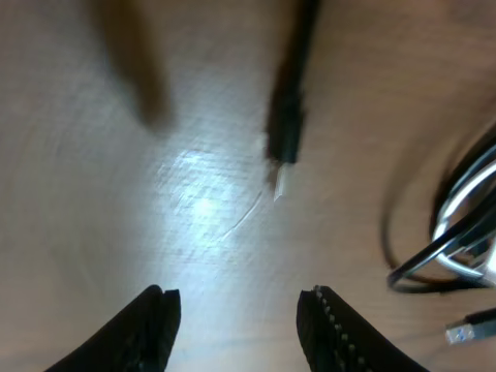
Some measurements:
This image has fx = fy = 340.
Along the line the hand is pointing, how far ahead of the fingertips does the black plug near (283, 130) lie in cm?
4.4 centimetres
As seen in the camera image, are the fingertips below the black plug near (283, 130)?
yes
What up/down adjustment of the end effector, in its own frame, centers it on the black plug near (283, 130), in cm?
3.8 centimetres up
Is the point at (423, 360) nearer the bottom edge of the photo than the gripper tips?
yes
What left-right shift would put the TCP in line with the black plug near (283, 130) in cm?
1.7 centimetres to the right
